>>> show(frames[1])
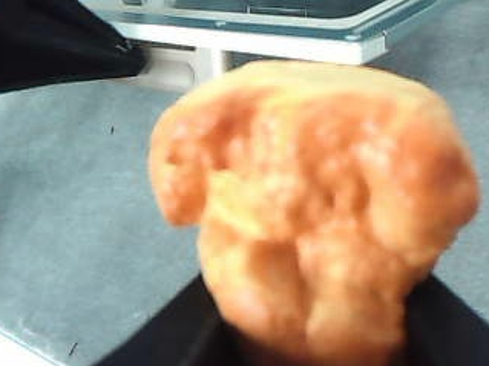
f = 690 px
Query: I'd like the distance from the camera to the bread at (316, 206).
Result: 8.7 centimetres
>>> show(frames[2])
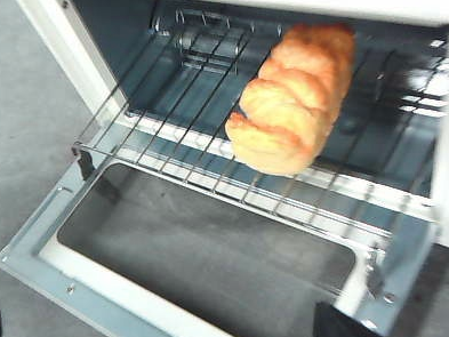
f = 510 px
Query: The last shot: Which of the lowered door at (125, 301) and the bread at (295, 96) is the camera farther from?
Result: the lowered door
